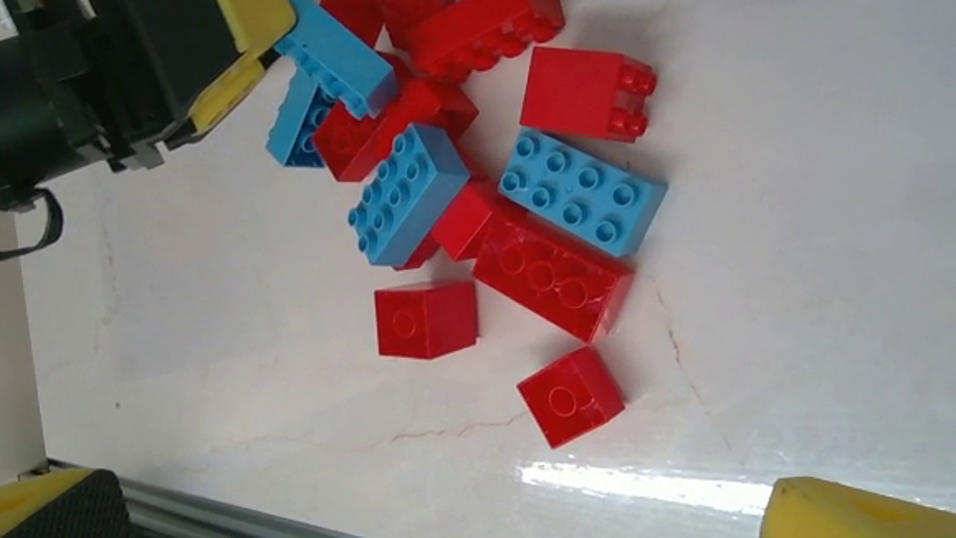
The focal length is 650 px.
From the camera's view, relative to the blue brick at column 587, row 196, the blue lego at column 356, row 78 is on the left.
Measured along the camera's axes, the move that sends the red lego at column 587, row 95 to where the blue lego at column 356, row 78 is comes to 9.4 cm to the left, 2.1 cm up and 5.0 cm forward.
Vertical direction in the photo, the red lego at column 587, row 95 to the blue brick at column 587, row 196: down.
